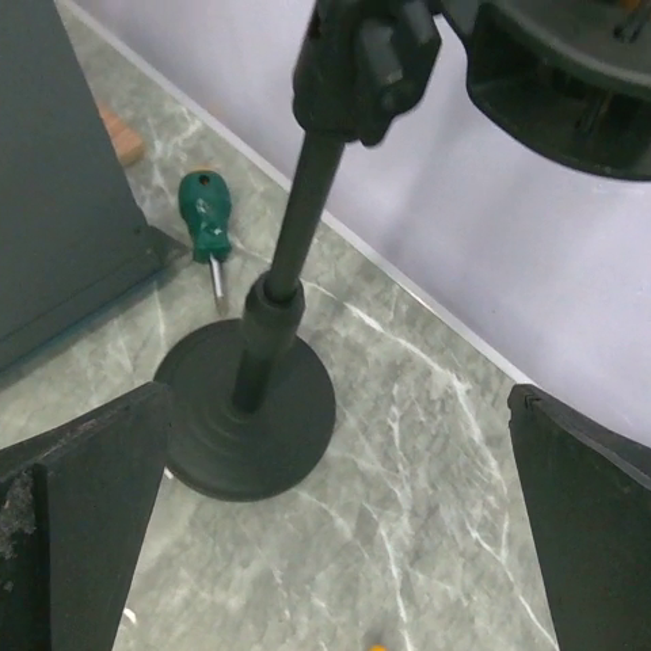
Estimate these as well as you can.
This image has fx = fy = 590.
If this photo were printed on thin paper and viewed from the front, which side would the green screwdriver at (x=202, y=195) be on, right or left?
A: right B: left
B
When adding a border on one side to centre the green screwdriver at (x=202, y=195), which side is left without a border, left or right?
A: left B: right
B
